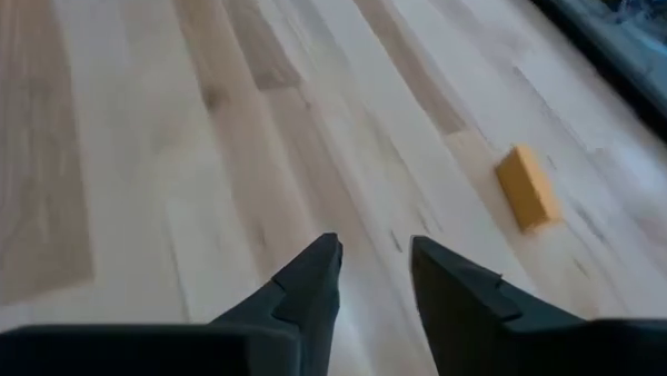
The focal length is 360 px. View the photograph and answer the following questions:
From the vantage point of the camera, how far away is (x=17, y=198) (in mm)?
226

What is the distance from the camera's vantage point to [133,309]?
0.205m

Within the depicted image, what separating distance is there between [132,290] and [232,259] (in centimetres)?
5.8

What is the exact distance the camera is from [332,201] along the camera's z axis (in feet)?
0.852

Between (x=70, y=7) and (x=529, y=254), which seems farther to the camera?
(x=70, y=7)

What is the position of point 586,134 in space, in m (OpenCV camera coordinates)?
(0.242, -0.052, 0.338)

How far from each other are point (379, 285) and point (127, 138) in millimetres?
202

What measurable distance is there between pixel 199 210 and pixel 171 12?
0.664 ft

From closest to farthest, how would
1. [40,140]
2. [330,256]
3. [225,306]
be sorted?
[330,256] → [225,306] → [40,140]

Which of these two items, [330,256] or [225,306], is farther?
[225,306]

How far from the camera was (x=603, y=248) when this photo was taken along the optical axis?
0.907ft

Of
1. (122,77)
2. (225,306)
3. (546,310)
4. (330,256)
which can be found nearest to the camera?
(546,310)

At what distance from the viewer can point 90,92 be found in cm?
27.3

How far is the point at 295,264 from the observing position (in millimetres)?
84

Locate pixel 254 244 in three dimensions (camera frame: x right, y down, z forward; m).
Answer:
(-0.051, 0.036, 0.235)

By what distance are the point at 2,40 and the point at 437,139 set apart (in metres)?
0.350

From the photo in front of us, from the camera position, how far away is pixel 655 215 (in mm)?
302

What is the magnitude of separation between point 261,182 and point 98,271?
0.363 feet

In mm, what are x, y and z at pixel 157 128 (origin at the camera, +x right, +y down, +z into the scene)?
(-128, -43, 267)

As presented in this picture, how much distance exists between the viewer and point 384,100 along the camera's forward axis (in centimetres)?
31.7

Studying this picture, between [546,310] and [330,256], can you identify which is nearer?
[546,310]

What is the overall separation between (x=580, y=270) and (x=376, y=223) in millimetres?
159

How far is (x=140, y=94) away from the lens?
0.917 feet
